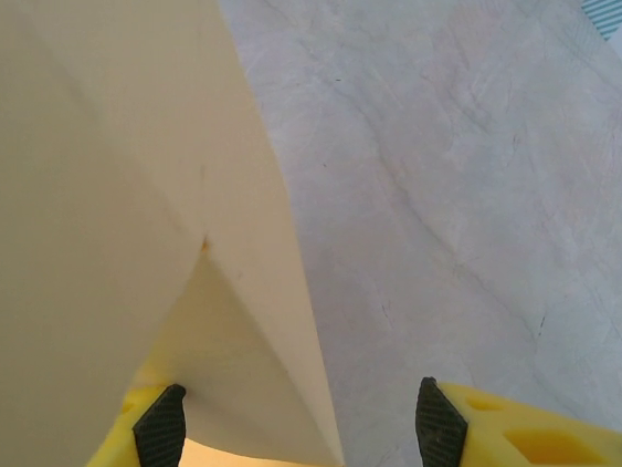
> Estimate the true distance between the spot at pixel (290, 114) and the spot at pixel (387, 9).
about 23.3 cm
> Estimate the true distance between the spot at pixel (460, 330) and the spot at pixel (360, 109).
about 21.0 cm
> Estimate the true distance between the spot at pixel (331, 377) and the spot at pixel (463, 70).
about 36.4 cm
